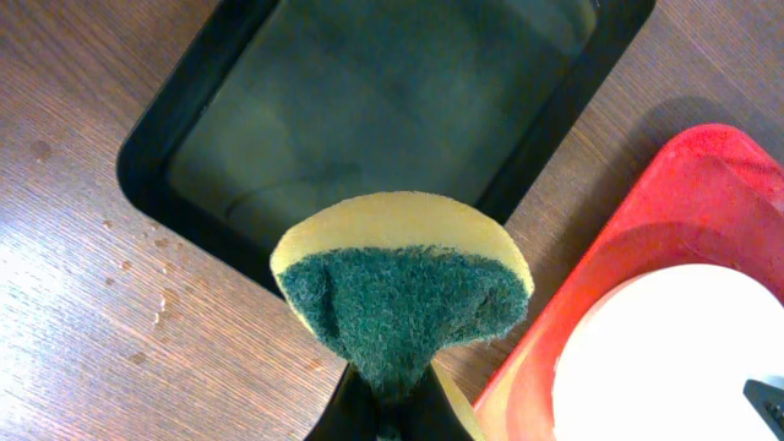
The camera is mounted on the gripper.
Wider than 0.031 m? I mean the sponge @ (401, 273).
Yes

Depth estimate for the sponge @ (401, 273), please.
Approximately 6.9 cm

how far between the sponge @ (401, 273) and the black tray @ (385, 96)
Approximately 20.1 cm

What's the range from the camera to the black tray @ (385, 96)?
Approximately 25.0 cm

